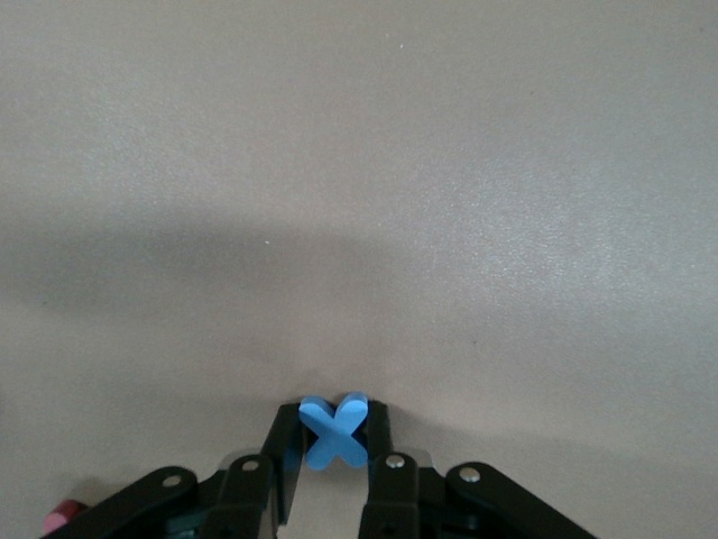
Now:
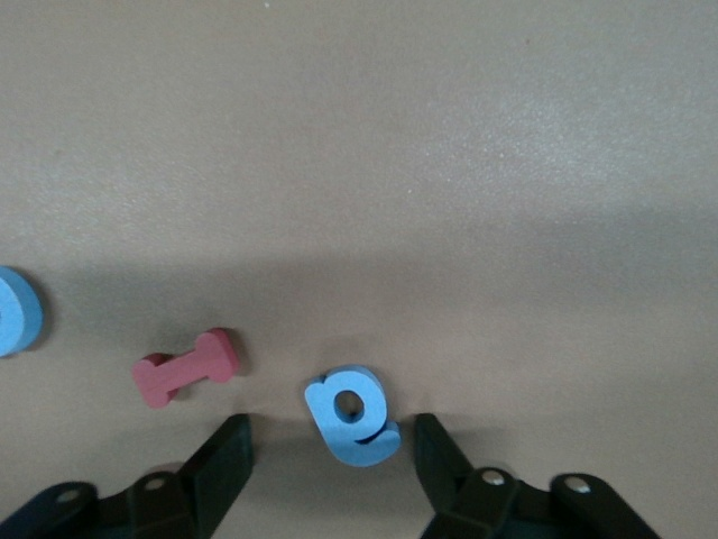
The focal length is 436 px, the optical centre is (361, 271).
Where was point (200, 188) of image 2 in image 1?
[161, 372]
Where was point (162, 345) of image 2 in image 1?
[81, 495]
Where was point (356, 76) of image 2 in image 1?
[324, 324]
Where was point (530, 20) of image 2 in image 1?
[482, 324]
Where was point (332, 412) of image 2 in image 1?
out of view
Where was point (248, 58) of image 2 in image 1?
[238, 279]
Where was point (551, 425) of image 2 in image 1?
out of view
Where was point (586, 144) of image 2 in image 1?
[498, 437]
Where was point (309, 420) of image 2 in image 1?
out of view
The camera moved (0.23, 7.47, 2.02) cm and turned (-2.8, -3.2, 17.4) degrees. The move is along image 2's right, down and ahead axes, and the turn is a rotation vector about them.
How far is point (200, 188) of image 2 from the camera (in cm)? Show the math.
Same point in image 1: (161, 372)
Lens distortion: small
Corrected for the turn = (161, 372) rotated by (2.8, 3.2, -17.4) degrees = (226, 398)
Shift in y = 398 - 188 = 210 px
Pixels from centre = 398 - 271 = 127 px
Depth = (focal length * move down - pixels from centre * move ahead) / shift = (436 * 7.47 - 127 * 2.02) / 210 = (3256.92 - 256.54) / 210 = 3000.38 / 210 = 14.3 cm
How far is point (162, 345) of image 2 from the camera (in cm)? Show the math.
Same point in image 1: (81, 495)
Lens distortion: small
Corrected for the turn = (81, 495) rotated by (2.8, 3.2, -17.4) degrees = (192, 528)
Shift in y = 528 - 345 = 183 px
Pixels from centre = 528 - 271 = 257 px
Depth = (focal length * move down - pixels from centre * move ahead) / shift = (436 * 7.47 - 257 * 2.02) / 183 = (3256.92 - 519.14) / 183 = 2737.78 / 183 = 15.0 cm
